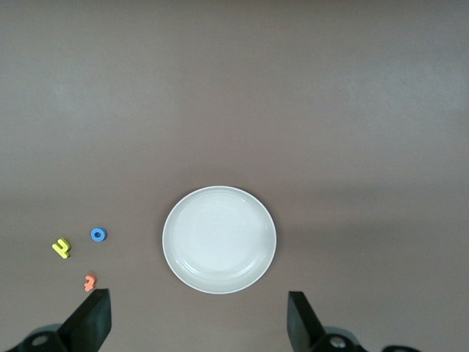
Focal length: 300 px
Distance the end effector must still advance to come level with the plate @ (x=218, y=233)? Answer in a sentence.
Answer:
Depth-wise, along the approach, the plate @ (x=218, y=233) lies in front of the fingers by 37.4 centimetres.
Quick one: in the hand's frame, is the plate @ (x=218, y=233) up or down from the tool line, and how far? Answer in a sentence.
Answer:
The up/down move of the end effector in its own frame that lines it up with the plate @ (x=218, y=233) is 6.5 centimetres down.
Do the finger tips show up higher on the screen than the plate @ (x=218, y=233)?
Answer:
No.
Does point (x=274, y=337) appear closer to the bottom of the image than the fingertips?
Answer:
Yes.
